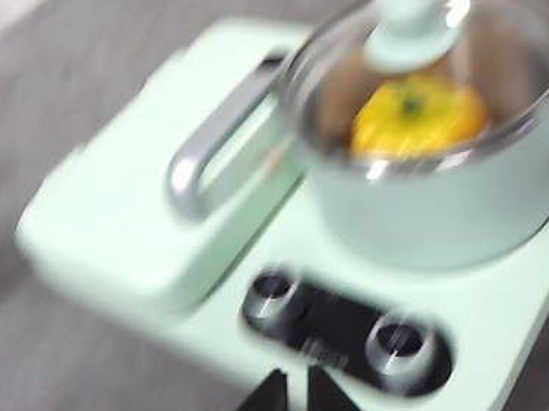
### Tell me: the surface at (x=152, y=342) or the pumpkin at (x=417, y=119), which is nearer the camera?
The pumpkin at (x=417, y=119).

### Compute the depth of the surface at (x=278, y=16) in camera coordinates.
74.3 centimetres.

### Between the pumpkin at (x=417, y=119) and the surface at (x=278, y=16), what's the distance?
41.0 centimetres.

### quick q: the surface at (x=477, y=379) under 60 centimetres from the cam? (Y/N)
Y.

